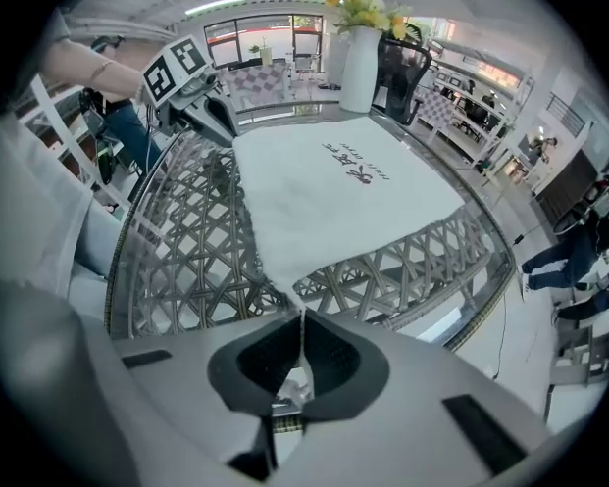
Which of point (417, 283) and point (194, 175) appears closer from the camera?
point (417, 283)

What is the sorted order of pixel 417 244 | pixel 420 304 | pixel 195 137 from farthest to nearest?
1. pixel 195 137
2. pixel 417 244
3. pixel 420 304

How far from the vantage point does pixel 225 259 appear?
15.0 centimetres

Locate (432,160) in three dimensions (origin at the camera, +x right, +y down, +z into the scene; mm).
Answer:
(271, -174, 226)

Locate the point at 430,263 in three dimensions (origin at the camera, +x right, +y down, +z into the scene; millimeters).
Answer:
(142, 23, 137)

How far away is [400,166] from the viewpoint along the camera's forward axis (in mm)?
193

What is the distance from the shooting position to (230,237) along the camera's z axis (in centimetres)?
16.0

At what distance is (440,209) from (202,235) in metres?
0.322

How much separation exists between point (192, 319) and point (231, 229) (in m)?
0.107

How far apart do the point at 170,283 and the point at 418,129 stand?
3458mm

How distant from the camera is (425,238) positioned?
0.150 meters

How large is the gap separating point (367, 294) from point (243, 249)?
134 mm

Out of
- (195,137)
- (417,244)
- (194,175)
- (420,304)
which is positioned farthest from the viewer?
(195,137)

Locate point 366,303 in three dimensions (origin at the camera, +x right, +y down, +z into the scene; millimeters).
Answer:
(57, 56, 127)

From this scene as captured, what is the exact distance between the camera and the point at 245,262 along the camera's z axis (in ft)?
0.485

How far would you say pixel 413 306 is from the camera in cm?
12.1

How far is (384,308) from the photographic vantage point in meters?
0.124

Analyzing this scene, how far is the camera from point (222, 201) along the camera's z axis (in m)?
0.183

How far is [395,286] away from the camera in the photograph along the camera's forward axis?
0.131 m

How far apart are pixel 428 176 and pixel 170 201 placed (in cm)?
42.2

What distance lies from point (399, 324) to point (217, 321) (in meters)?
0.173

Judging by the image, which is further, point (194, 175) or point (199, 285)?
point (194, 175)

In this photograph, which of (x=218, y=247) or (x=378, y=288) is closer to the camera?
(x=378, y=288)
